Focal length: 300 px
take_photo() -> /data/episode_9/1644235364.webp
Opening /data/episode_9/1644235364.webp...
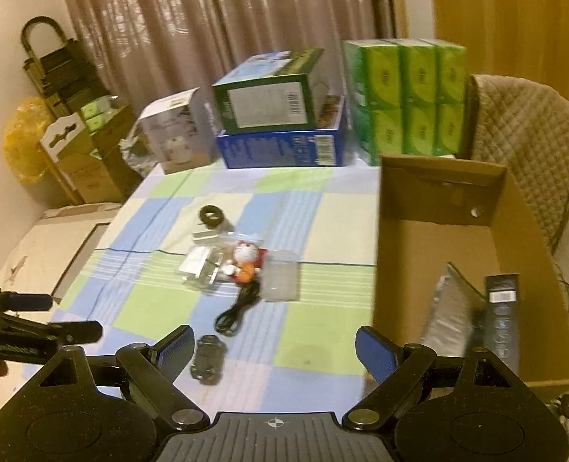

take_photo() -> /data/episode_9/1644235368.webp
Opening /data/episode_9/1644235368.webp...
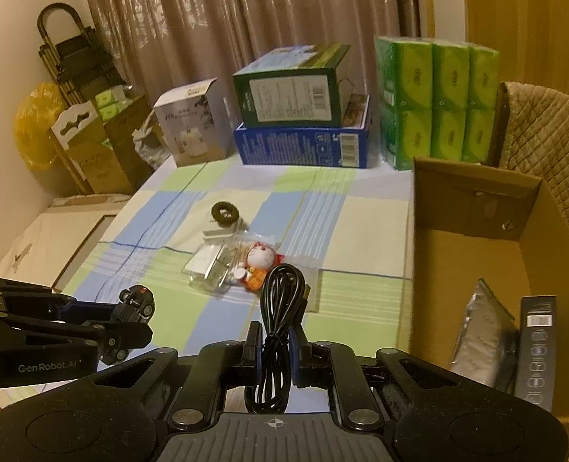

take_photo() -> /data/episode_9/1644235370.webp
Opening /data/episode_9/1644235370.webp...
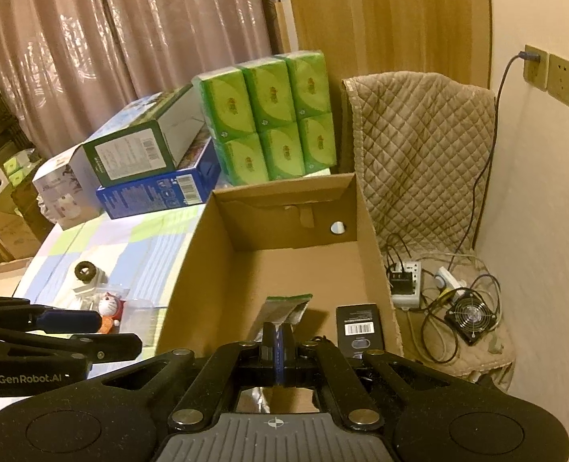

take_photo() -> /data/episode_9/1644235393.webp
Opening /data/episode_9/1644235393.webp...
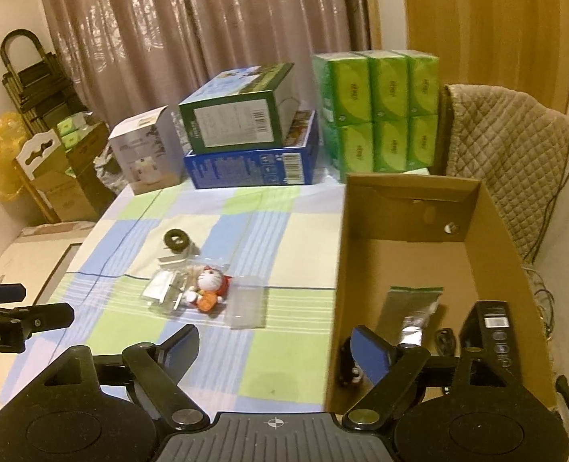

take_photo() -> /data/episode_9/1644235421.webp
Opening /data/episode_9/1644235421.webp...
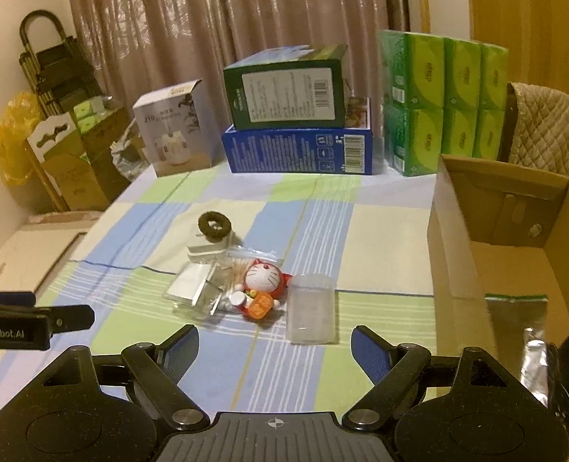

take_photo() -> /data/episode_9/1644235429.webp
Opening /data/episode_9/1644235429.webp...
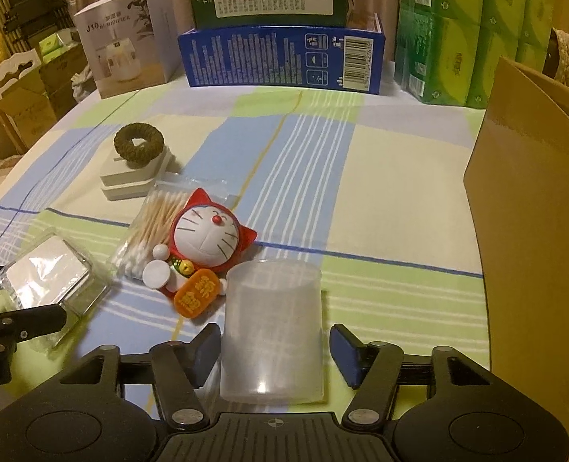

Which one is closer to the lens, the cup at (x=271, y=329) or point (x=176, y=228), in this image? the cup at (x=271, y=329)
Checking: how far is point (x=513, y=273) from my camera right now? approx. 13.6 cm
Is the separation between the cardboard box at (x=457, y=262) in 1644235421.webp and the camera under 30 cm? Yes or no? yes
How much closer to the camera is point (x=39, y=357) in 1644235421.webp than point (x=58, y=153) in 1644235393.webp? 91.1 cm
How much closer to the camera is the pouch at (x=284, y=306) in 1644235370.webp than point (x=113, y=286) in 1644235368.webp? 11.2 cm
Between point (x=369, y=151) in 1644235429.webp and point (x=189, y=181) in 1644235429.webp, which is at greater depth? point (x=369, y=151) in 1644235429.webp
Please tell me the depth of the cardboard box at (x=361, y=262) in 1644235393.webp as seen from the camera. approx. 45.7 cm
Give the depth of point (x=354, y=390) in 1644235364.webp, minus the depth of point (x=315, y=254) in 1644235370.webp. -16.7 cm
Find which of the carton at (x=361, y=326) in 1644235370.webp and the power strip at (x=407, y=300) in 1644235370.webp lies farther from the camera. the power strip
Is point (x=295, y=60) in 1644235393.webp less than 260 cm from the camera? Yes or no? yes
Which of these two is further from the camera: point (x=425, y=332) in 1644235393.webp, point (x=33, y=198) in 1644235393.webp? point (x=33, y=198) in 1644235393.webp
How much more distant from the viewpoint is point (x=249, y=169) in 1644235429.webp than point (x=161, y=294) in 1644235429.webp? approx. 7.9 cm
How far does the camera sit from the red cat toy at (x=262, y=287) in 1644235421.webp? approx. 32.1 cm
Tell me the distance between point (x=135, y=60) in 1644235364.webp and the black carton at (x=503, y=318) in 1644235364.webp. approx. 203.3 cm
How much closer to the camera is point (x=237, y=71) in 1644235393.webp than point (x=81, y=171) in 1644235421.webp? 32.9 cm
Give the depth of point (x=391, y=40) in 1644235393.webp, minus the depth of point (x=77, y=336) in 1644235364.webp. 50.6 cm
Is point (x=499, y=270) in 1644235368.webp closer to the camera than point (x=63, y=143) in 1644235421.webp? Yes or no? yes
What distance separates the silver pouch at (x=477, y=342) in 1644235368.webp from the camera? approx. 25.4 cm
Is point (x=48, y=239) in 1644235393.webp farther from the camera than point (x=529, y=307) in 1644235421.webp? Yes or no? yes
